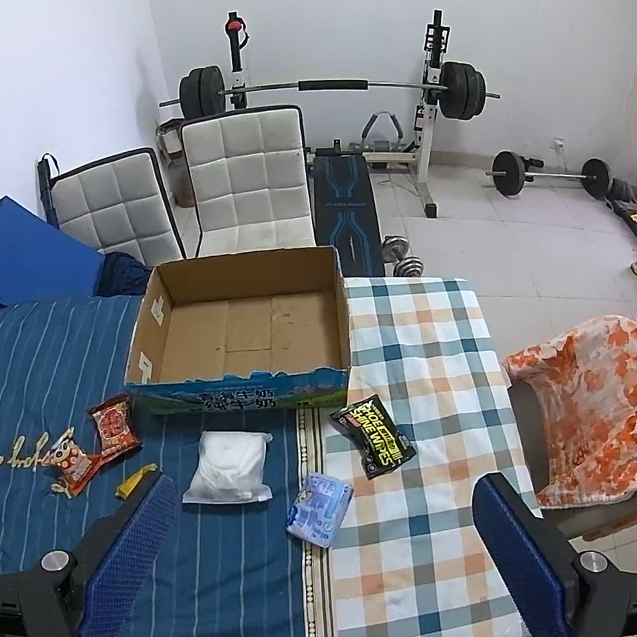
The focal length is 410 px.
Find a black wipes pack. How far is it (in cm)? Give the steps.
Pixel: (373, 435)
Endpoints: (352, 404), (395, 470)
Size in the image = sqrt((395 - 352)^2 + (470 - 404)^2) = 79 px
Real size ≈ 11.9 cm
Depth = focal length * real size / size in the image = 410 * 11.9 / 79 = 61.8 cm
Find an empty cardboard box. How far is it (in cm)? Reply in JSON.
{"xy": [247, 327], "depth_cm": 71.8}
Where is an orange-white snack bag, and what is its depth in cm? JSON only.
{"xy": [73, 462], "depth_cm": 54.9}
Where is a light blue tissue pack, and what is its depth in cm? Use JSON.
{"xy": [318, 502], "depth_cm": 51.8}
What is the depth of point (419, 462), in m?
0.58
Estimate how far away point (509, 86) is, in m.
1.79
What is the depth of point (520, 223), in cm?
201.0
